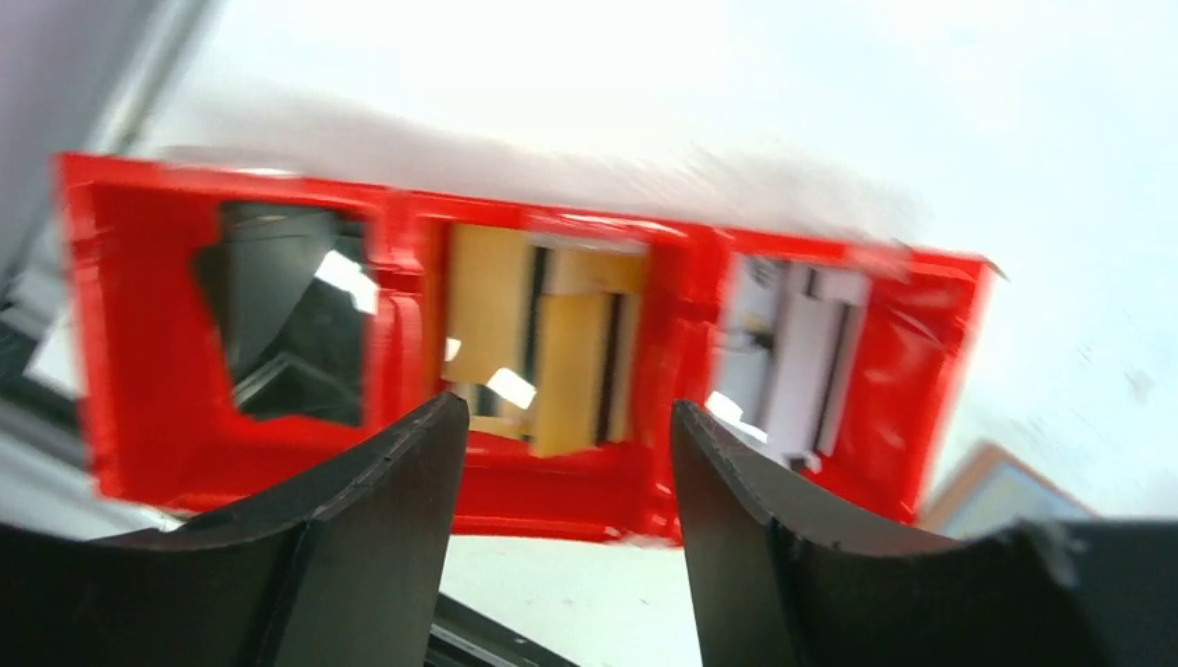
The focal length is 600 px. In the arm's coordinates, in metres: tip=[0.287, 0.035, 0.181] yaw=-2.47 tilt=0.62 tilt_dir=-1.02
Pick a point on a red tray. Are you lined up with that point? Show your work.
Red tray: pixel (182, 455)
Where the gripper would land if lowered straight down: (551, 295)
Error right in the picture ≈ -0.186 m
Error up in the picture ≈ -0.081 m
Picture right, in the arm's axes = (cos(yaw), sin(yaw)) = (cos(-2.47), sin(-2.47)) = (-0.783, -0.622)
Picture up, in the arm's axes = (-sin(yaw), cos(yaw)) = (0.622, -0.783)
Move = error right × picture right + error up × picture up = -0.186 × (-0.783, -0.622) + (-0.081) × (0.622, -0.783) = (0.095, 0.179) m
Goal = tip + move = (0.287, 0.035) + (0.095, 0.179) = (0.382, 0.214) m
Distance to move = √(0.095² + 0.179²) = 0.203 m
Lined up (within 0.02 m)? 0.203 ≥ 0.02, so no
